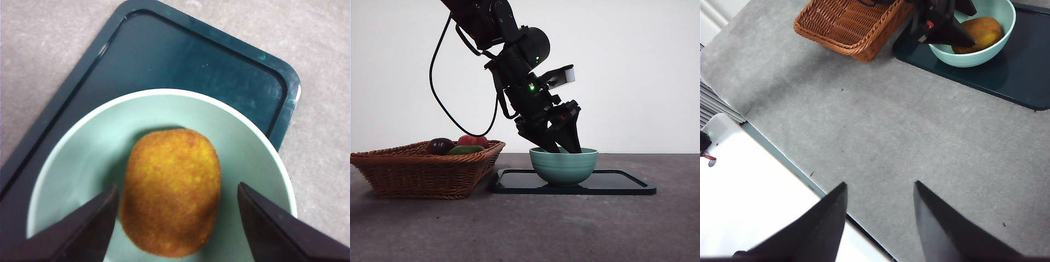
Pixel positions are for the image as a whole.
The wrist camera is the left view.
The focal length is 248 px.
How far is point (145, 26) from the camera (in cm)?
20.9
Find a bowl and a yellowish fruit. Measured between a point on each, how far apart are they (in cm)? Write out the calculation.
Bowl: pixel (246, 148), depth ≈ 13.5 cm
Yellowish fruit: pixel (170, 192), depth ≈ 13.1 cm
Gap in the image plane ≈ 4.7 cm
Depth gap = 13.5 - 13.1 = 0.4 cm
Distance = sqrt(gap in the image plane^2 + depth gap^2) = sqrt(4.7^2 + 0.4^2) = 4.7 cm
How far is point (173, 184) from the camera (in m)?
0.13
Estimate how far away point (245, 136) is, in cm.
13.3
